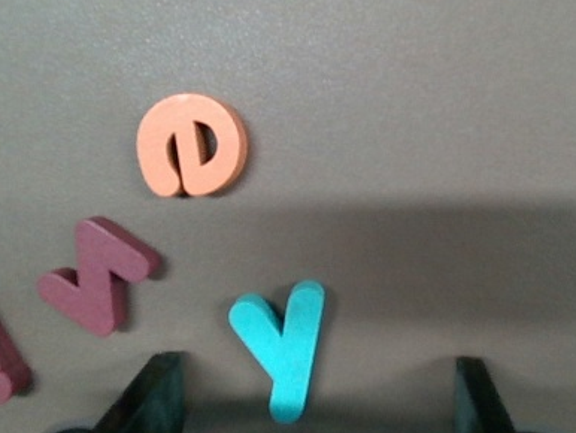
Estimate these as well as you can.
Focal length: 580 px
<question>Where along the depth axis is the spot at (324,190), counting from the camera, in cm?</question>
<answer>Roughly 14.8 cm.</answer>
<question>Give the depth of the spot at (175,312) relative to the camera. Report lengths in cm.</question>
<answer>The camera is 15.8 cm from the spot at (175,312).</answer>
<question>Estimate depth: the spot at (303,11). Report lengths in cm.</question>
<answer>I'd estimate 14.3 cm.</answer>
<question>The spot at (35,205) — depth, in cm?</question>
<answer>It's roughly 15.9 cm from the lens.</answer>
